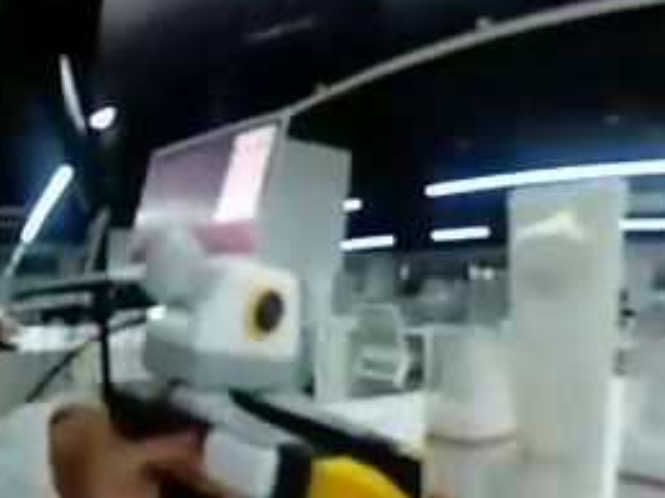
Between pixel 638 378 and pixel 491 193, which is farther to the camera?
pixel 491 193

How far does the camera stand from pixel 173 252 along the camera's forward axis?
26.4 centimetres

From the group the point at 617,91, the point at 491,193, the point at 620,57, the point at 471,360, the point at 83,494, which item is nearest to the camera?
the point at 471,360

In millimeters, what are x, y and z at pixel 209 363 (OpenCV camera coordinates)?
(-62, 52, 258)

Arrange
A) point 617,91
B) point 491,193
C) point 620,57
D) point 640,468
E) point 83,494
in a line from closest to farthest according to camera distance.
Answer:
point 640,468 < point 83,494 < point 620,57 < point 617,91 < point 491,193

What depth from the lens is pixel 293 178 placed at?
16.560 ft

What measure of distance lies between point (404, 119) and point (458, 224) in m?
1.187

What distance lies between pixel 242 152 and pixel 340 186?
4.372m

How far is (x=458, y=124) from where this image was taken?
5012mm

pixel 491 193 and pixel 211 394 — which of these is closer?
pixel 211 394

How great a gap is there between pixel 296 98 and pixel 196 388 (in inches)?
184.77

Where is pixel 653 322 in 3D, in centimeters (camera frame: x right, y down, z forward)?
(310.6, 63.5, 455.1)

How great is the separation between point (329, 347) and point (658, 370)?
12.773ft

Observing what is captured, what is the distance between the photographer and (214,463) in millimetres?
211

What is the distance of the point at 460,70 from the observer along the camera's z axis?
4.093 meters

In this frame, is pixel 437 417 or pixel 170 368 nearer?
pixel 437 417

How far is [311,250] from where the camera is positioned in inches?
197.76

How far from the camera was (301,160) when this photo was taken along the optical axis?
509.1 cm

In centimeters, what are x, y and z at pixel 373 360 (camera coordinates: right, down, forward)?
(28.1, 77.2, 368.7)

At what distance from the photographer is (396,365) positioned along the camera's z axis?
139.32 inches

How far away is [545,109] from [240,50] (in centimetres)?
407.1

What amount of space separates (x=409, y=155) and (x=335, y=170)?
0.910 m

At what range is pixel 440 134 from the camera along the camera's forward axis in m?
5.346
